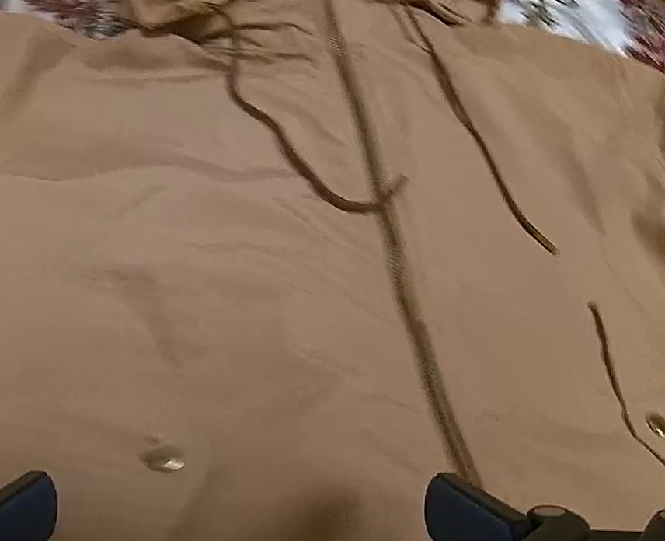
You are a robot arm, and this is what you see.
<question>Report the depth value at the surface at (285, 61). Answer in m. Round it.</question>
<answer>Roughly 0.38 meters.</answer>
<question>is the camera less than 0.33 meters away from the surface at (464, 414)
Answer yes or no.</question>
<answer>yes</answer>
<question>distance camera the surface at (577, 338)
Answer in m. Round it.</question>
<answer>Maybe 0.29 meters.</answer>
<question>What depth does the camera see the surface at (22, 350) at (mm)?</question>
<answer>Close to 203 millimeters.</answer>
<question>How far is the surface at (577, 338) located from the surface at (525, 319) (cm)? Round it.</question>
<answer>Looks like 3 centimeters.</answer>
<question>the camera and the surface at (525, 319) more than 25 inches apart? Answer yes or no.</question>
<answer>no</answer>
